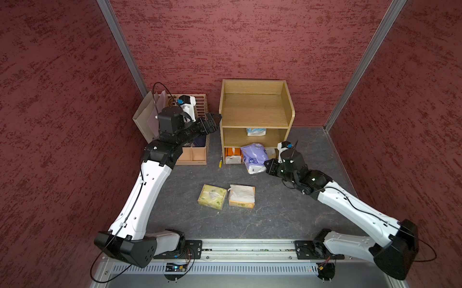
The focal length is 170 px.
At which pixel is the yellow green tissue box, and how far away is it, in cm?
(208, 194), 85.6 cm
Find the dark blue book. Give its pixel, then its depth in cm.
(201, 143), 104.1 cm
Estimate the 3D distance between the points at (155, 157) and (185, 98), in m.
0.225
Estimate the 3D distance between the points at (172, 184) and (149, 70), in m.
0.640
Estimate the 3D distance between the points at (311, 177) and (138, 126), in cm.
81.7
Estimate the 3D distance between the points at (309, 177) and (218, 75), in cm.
72.0
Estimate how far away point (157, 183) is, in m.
0.439
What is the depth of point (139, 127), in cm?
87.6
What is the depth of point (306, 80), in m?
0.994
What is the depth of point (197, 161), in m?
1.006
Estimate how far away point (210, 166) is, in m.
1.031
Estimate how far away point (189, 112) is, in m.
0.591
